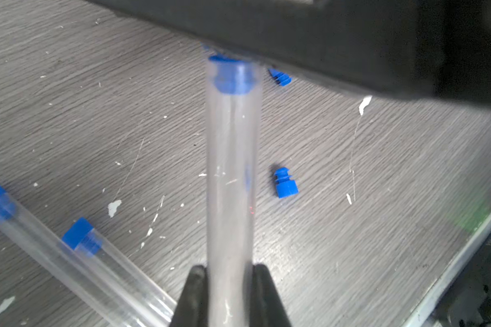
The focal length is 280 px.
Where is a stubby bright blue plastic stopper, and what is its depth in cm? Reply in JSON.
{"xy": [77, 236], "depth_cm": 16.6}
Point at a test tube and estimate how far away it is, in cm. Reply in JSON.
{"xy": [102, 285], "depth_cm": 17.4}
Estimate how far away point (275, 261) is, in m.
0.209
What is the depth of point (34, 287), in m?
0.165
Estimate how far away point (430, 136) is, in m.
0.284
